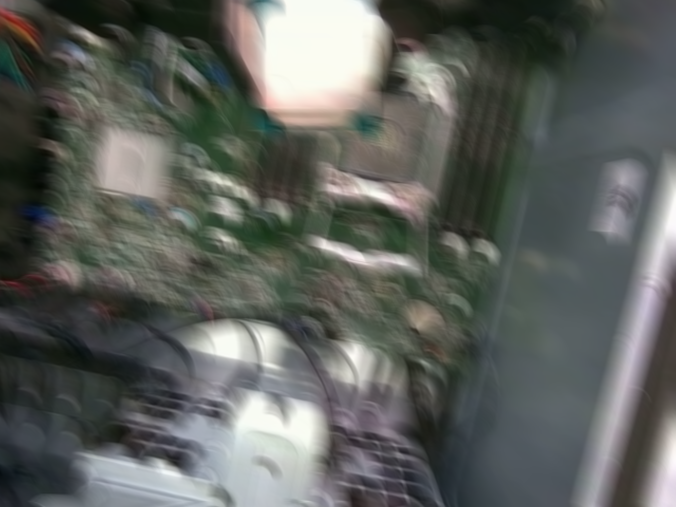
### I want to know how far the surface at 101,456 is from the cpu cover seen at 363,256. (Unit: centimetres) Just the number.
18.8

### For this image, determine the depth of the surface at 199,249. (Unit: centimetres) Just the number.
28.5

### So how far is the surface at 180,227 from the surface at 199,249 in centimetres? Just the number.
2.0

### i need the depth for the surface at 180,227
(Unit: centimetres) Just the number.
28.3

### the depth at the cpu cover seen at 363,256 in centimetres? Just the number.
28.4

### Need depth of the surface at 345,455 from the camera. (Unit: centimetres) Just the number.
26.7

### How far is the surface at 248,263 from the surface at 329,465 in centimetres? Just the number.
13.5

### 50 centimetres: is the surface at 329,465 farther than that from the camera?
No

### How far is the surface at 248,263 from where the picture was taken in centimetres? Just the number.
28.6

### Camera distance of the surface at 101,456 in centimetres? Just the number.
21.7

